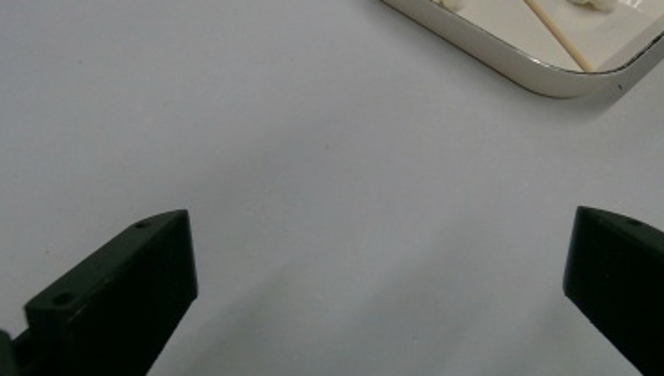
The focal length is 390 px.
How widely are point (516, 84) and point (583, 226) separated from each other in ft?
0.381

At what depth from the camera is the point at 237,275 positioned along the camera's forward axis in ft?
0.400

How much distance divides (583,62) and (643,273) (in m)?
0.156

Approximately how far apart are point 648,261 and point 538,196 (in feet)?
0.261

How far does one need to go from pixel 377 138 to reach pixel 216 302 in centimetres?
8.6

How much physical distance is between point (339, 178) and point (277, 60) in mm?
74

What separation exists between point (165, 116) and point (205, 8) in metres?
0.080

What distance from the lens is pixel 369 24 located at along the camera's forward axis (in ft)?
0.668

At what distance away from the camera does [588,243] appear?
81 mm

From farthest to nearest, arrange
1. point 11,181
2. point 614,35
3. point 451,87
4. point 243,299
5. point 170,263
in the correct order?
point 614,35, point 451,87, point 11,181, point 243,299, point 170,263

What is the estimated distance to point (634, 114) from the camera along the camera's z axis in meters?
0.170

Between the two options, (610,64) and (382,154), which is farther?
(610,64)

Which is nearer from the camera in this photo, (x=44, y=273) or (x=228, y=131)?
(x=44, y=273)

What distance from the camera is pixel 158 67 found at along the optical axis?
180mm

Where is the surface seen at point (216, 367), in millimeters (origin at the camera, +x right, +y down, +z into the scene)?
(-32, 49, 106)

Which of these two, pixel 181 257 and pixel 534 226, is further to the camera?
pixel 534 226

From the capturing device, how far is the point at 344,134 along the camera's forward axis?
158mm

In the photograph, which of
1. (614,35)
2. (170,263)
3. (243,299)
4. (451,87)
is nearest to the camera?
(170,263)

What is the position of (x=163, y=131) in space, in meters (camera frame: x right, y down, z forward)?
(-0.067, -0.023, 0.157)

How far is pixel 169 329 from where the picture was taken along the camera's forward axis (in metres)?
0.080

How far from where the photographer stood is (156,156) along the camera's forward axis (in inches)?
5.88

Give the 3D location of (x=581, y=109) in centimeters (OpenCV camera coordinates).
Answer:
(11.0, -3.5, 17.0)

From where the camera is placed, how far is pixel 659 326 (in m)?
0.064
